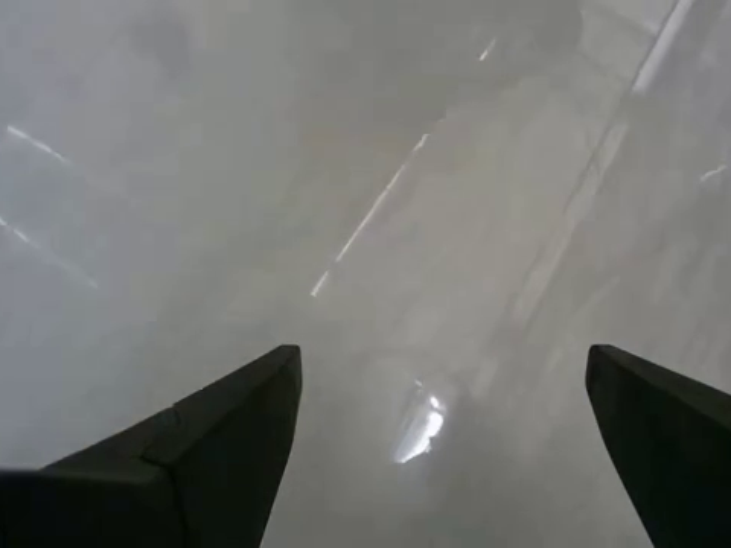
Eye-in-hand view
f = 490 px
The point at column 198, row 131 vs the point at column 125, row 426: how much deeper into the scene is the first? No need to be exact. 3 cm
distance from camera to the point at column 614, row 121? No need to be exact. 20 cm
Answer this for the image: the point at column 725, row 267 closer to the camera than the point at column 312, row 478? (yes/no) no
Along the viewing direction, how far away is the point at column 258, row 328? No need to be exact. 17 cm
